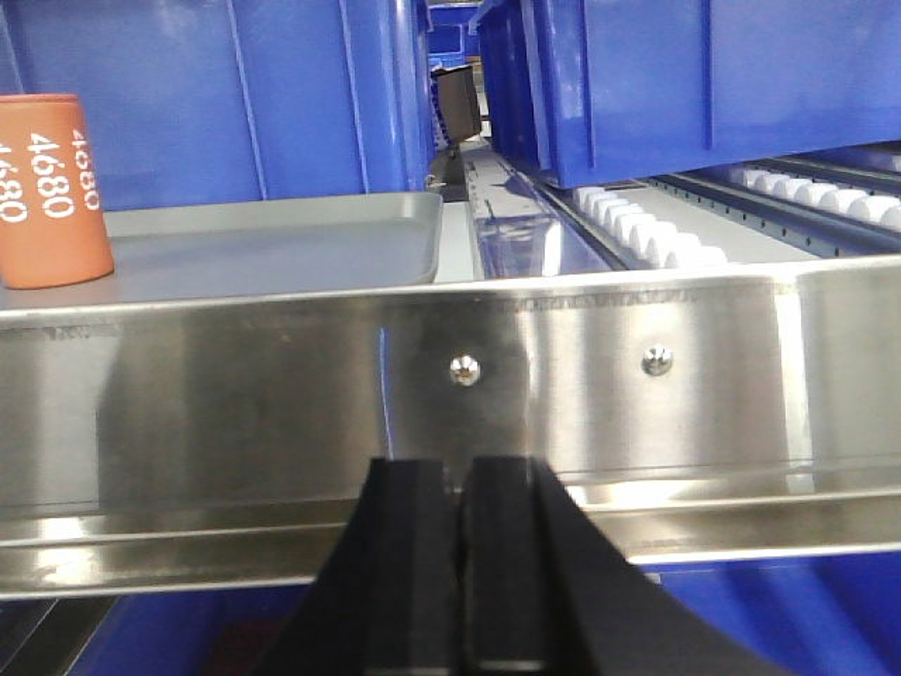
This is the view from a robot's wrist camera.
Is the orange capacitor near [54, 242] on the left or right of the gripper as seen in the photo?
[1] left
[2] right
[1] left
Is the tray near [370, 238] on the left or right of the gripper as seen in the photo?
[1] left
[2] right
[1] left
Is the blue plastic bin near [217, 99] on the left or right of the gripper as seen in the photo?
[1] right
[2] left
[2] left
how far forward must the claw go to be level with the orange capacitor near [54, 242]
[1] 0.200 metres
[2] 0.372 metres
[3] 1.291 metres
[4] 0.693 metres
[1] 0.200 metres
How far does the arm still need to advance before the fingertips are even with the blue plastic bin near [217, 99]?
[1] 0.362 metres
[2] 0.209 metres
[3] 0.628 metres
[1] 0.362 metres
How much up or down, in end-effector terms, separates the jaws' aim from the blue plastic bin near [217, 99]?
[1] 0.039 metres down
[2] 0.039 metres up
[2] 0.039 metres up
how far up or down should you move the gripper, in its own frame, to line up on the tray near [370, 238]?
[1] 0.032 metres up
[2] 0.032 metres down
[2] 0.032 metres down
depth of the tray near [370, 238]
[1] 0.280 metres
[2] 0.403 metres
[2] 0.403 metres
